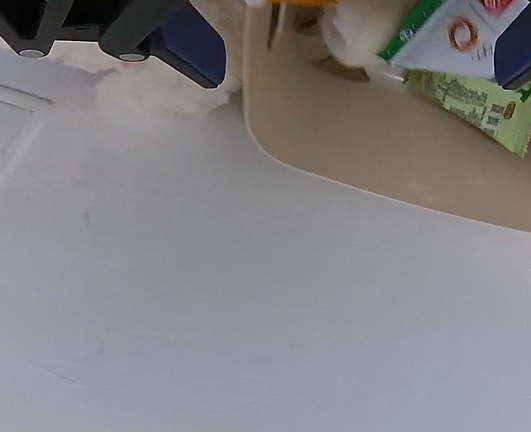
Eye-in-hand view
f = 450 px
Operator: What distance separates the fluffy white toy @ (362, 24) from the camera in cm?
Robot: 21.6
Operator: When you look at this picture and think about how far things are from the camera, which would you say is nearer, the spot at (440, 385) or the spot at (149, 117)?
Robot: spot at (440, 385)
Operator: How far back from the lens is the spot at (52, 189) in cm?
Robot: 32.8
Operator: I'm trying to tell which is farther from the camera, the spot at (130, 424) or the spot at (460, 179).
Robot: spot at (460, 179)
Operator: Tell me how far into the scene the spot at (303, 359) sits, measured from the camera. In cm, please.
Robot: 27.5
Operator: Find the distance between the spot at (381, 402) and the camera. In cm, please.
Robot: 26.2
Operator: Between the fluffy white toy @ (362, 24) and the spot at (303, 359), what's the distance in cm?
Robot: 19.8
